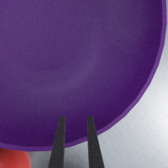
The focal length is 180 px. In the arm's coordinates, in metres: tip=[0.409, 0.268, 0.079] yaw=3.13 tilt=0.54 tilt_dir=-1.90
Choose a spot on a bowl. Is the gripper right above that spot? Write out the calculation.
Bowl: at (47, 56)
Where the gripper would land: (67, 105)
Error right in the picture ≈ -0.013 m
Error up in the picture ≈ 0.036 m
Picture right, in the arm's axes = (cos(yaw), sin(yaw)) = (cos(3.13), sin(3.13)) = (-1.000, 0.012)
Picture up, in the arm's axes = (-sin(yaw), cos(yaw)) = (-0.012, -1.000)
Move = error right × picture right + error up × picture up = -0.013 × (-1.000, 0.012) + 0.036 × (-0.012, -1.000) = (0.013, -0.036) m
Target = tip + move = (0.409, 0.268) + (0.013, -0.036) = (0.422, 0.232) m
Length of the move = √(0.013² + (-0.036)²) = 0.038 m
Lined up (within 0.02 m)? 0.038 ≥ 0.02, so no
